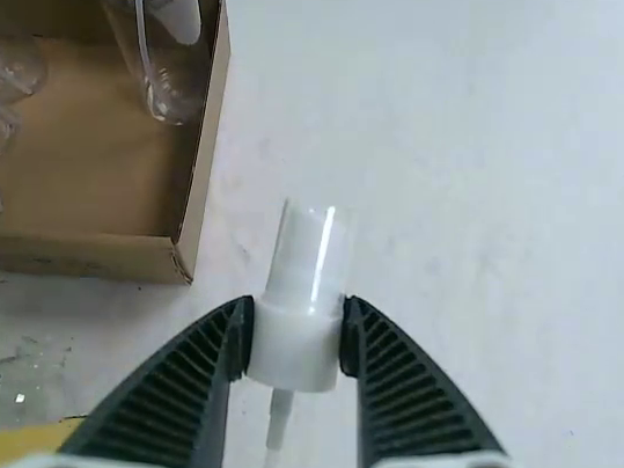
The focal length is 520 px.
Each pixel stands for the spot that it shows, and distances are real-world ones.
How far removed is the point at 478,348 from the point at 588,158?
0.137 m

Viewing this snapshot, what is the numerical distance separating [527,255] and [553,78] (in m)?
0.125

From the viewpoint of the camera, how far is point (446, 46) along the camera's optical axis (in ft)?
1.084

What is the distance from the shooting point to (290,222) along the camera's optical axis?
5.49 inches

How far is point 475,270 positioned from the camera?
26.8 centimetres

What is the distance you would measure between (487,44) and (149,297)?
0.837ft

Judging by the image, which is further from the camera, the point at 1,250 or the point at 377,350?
the point at 1,250

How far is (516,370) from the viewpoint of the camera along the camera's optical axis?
247mm

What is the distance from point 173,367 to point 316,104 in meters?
0.230

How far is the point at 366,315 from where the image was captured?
4.93 inches

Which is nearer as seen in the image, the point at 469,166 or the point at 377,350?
the point at 377,350

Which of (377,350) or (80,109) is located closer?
(377,350)

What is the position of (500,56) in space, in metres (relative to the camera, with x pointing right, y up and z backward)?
(0.118, 0.111, -0.330)

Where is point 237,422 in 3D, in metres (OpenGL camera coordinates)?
(-0.033, -0.085, -0.234)

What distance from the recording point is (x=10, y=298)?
253mm

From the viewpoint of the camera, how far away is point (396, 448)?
0.277ft

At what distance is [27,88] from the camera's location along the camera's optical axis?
0.297 metres
